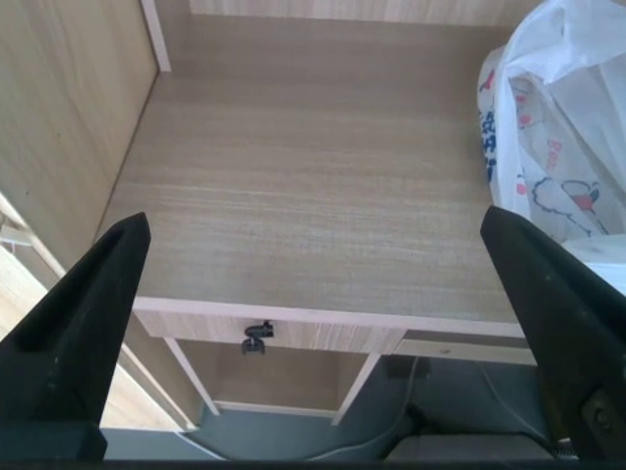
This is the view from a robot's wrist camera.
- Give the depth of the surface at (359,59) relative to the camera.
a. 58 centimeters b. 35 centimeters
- a
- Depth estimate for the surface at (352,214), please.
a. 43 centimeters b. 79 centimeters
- a
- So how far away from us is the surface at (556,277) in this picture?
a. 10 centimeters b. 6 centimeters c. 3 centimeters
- a
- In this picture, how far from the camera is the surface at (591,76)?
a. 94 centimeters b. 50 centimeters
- b
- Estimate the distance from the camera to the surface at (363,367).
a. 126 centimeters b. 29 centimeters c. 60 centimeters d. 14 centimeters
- c
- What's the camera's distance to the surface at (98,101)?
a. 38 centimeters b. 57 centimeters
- a
